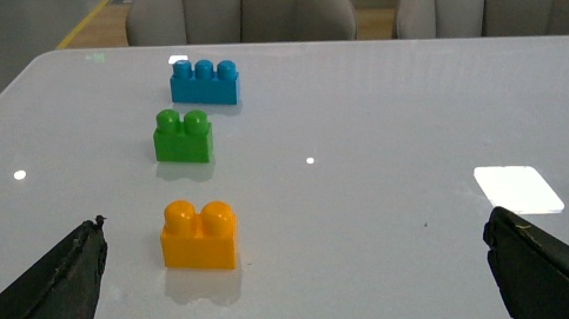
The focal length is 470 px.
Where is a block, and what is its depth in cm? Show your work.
Pixel: (197, 241)
Edge pixels: (161, 233), (237, 236)
Size in the image = sqrt((237 - 161)^2 + (236 - 233)^2) = 76 px
True size ≈ 6.5 cm
Distance from the camera = focal length * true size / size in the image = 470 * 6.5 / 76 = 40.2 cm
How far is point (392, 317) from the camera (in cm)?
37.5
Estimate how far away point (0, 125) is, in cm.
66.2
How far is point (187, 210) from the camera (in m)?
0.407
